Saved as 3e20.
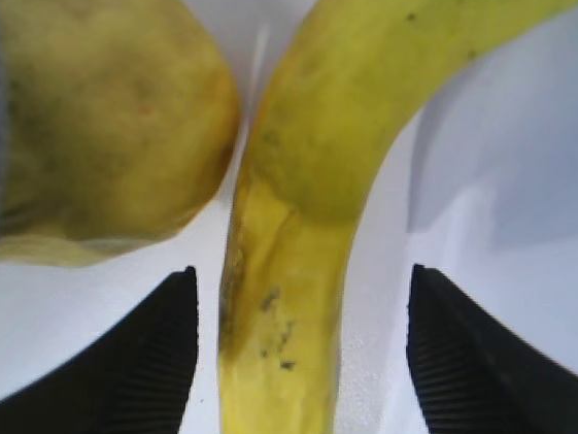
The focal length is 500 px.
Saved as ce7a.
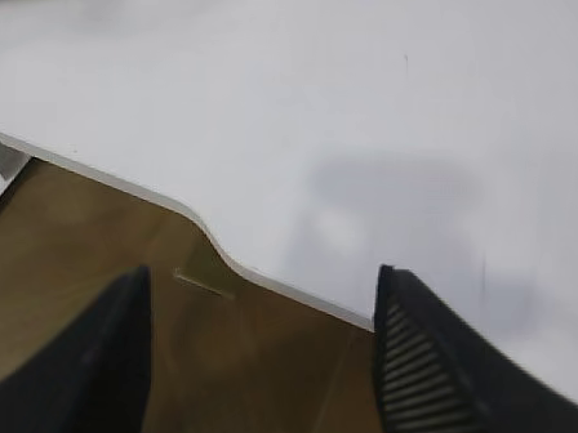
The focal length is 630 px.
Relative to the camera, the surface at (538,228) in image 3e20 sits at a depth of 137 mm.
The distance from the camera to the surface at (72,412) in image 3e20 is 68 mm.
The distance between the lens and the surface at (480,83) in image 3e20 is 129 mm.
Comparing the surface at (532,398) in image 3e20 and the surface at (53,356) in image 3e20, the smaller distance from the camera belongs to the surface at (532,398) in image 3e20.
